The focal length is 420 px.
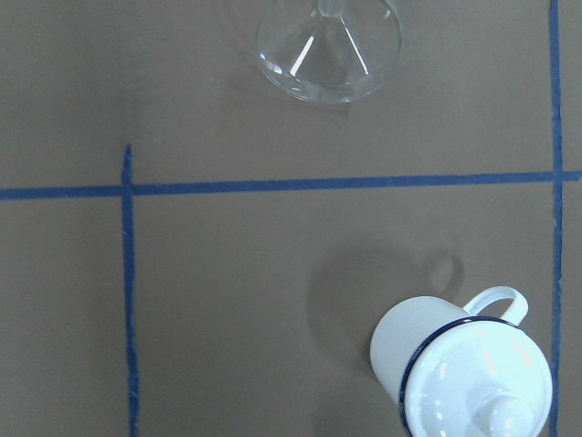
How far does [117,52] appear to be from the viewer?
35.3 centimetres

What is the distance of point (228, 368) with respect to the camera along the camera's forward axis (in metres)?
0.373

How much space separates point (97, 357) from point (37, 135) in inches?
7.51

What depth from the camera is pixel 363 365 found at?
38.7 centimetres

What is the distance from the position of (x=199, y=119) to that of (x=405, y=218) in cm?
20.1

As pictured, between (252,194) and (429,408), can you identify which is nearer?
(429,408)

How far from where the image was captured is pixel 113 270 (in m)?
0.359

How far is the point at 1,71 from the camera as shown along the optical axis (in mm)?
343

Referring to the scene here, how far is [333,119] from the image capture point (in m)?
0.374

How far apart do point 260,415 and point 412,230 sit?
214 millimetres

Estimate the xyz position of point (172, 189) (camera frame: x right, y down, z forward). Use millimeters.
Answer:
(-101, -24, 361)

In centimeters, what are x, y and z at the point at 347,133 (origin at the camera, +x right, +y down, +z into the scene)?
(5.0, -7.5, 37.6)

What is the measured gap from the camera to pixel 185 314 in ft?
1.204

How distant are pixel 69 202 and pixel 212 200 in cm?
11.7

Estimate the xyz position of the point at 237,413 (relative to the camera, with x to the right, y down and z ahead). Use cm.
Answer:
(-4.8, 17.3, 37.5)

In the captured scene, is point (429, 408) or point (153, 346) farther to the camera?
point (153, 346)

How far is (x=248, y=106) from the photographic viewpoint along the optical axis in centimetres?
36.6

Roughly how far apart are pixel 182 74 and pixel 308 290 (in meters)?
0.215

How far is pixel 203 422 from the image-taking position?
1.222 ft

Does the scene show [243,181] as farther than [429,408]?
Yes

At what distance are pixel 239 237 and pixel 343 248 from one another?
92 millimetres
